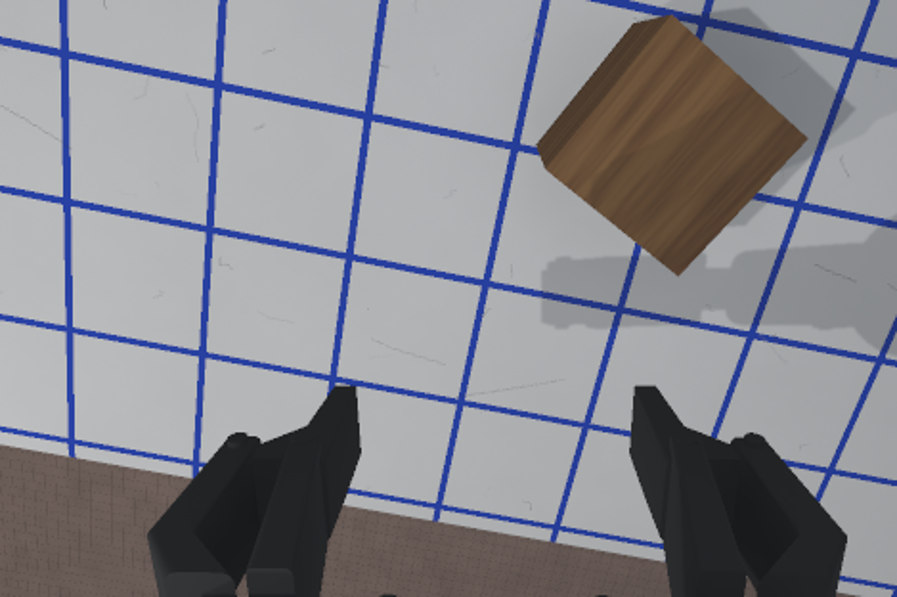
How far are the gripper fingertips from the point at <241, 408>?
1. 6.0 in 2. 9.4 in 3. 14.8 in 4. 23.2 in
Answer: 1
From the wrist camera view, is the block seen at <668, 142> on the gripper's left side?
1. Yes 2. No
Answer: 2
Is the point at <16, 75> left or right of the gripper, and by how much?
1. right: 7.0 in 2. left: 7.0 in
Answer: 2
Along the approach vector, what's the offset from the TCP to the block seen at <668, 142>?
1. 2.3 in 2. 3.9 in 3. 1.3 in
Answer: 3
